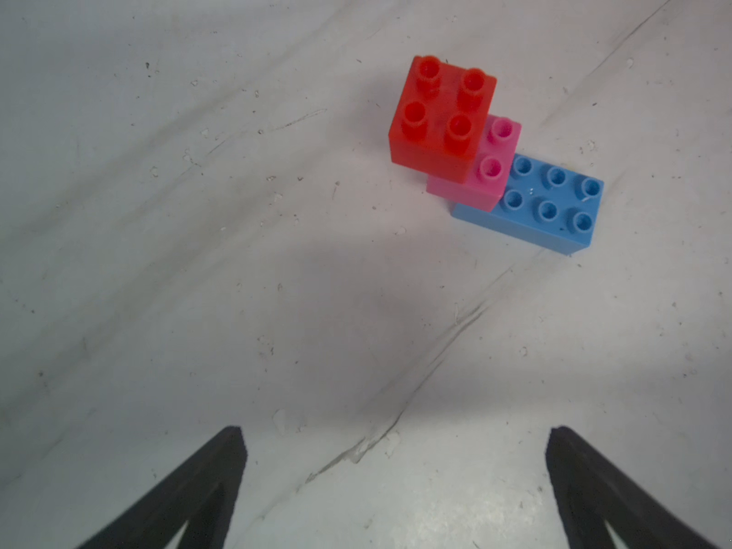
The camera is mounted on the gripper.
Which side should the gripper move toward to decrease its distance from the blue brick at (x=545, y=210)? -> right
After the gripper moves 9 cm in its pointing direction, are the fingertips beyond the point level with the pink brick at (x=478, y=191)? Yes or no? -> Yes
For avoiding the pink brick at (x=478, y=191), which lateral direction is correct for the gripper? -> left
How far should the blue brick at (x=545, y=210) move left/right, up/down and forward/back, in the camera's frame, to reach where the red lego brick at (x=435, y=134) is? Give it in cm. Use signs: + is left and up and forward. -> 5.5, 1.9, -3.4
